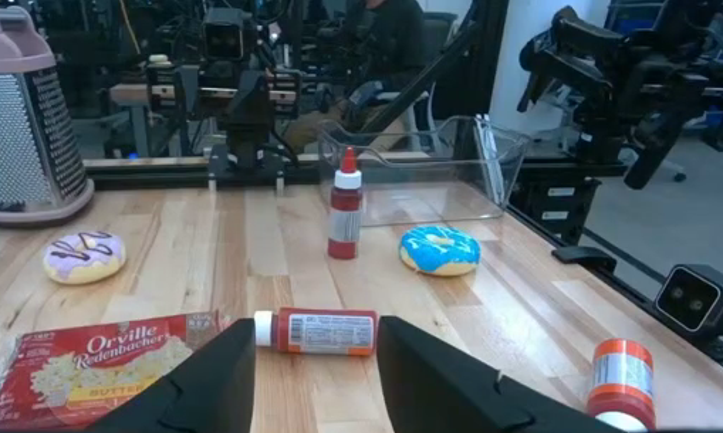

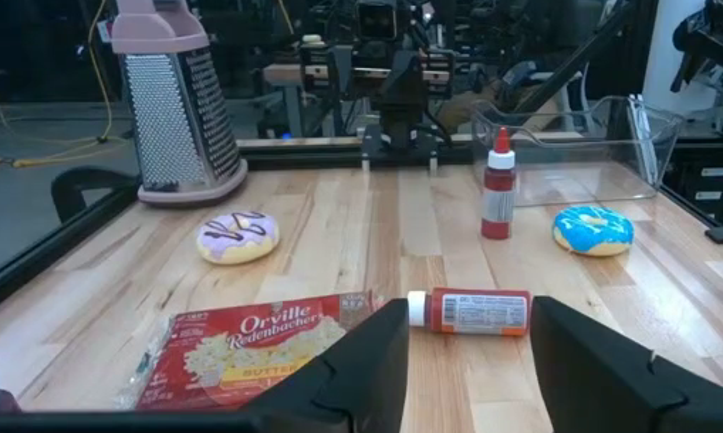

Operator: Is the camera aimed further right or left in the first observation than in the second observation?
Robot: Right.
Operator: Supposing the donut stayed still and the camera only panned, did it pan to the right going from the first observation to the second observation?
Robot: No.
